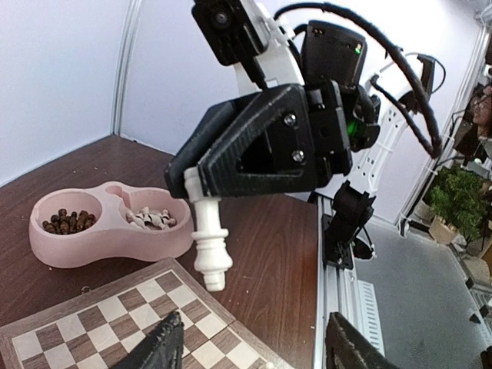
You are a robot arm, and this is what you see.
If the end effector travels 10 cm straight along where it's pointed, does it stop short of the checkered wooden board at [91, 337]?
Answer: no
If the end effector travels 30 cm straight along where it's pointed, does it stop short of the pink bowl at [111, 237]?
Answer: no
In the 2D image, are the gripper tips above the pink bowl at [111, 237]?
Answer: no
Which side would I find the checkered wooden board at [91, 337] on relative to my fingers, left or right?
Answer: left
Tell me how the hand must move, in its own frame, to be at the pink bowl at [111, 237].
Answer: left 8.8 in, down 4.9 in, forward 9.2 in
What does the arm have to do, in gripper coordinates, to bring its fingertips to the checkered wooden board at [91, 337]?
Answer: left 7.4 in, down 6.3 in, forward 2.8 in
